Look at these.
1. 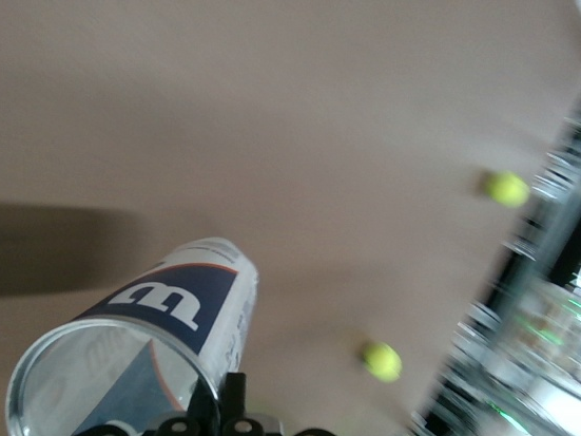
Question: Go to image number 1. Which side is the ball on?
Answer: Right

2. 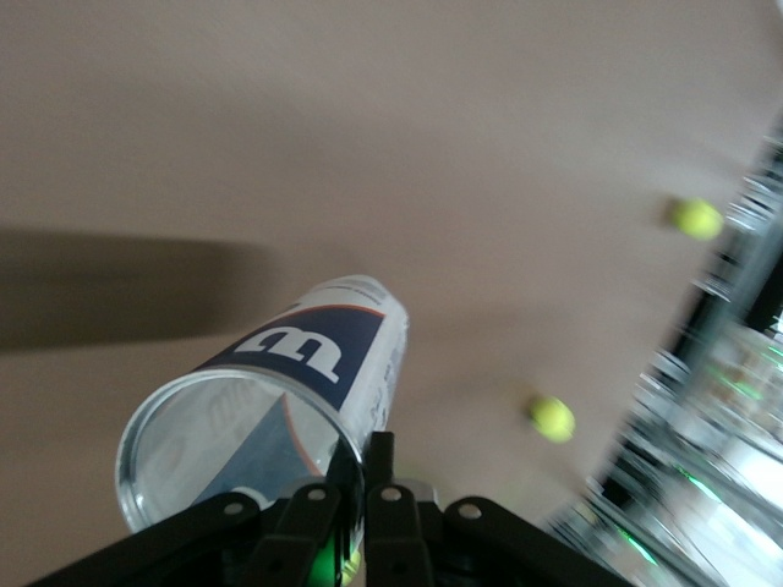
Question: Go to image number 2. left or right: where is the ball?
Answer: Right

